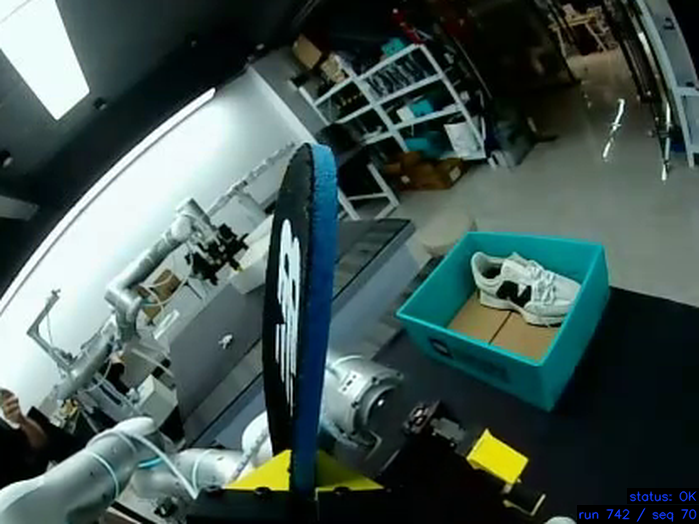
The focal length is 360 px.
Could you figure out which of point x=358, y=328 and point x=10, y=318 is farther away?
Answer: Between point x=10, y=318 and point x=358, y=328, the one that lies farther from the camera is point x=10, y=318.
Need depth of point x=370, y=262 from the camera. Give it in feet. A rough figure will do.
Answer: Seen from the camera, point x=370, y=262 lies at a depth of 5 ft.
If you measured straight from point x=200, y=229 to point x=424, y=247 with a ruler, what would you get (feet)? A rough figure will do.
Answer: The direct distance between point x=200, y=229 and point x=424, y=247 works out to 4 ft.
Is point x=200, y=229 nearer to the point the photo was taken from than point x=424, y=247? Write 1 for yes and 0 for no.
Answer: 1
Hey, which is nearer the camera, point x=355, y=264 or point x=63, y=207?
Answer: For point x=355, y=264 versus point x=63, y=207, closer to the camera is point x=355, y=264.
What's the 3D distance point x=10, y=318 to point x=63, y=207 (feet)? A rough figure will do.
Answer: In the real scene, point x=10, y=318 and point x=63, y=207 are separated by 6 ft, point to point.
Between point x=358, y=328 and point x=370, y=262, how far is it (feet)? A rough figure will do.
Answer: Point x=370, y=262 and point x=358, y=328 sit about 1 ft from each other.
